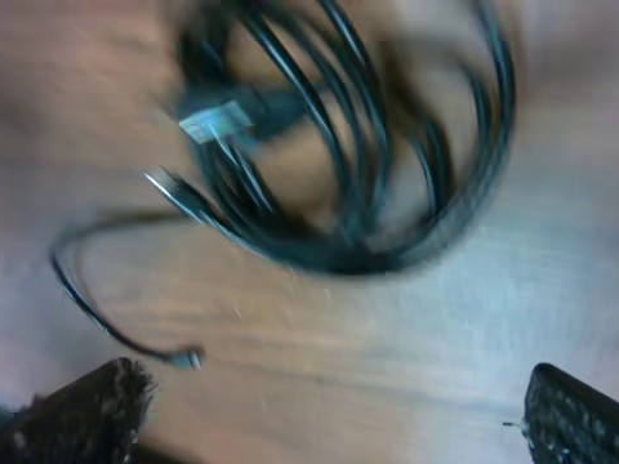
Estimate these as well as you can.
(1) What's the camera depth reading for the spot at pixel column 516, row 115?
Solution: Roughly 13.8 cm from the viewpoint.
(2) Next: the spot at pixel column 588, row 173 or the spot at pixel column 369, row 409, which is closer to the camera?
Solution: Going with the spot at pixel column 588, row 173.
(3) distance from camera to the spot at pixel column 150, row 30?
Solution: The spot at pixel column 150, row 30 sits about 19.1 cm away.
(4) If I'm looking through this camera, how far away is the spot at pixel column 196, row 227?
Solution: Roughly 23.8 cm.
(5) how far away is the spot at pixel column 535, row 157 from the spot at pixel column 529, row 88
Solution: Looks like 2.4 cm.
